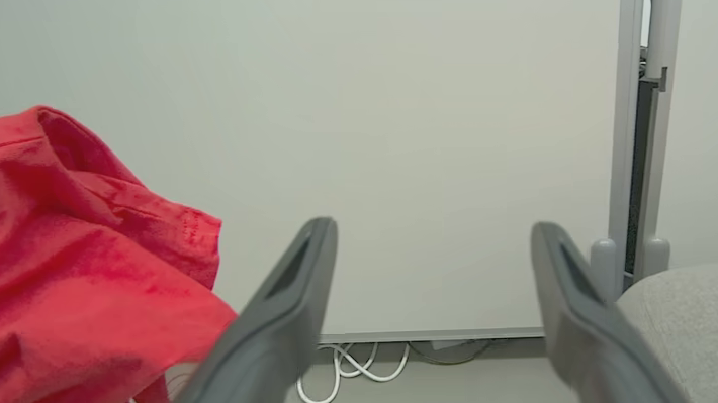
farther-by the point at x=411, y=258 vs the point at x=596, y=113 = 0.14 metres
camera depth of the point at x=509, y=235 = 0.75 metres
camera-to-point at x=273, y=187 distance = 0.80 metres
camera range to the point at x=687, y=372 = 0.32 metres
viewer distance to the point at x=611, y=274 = 0.73 metres
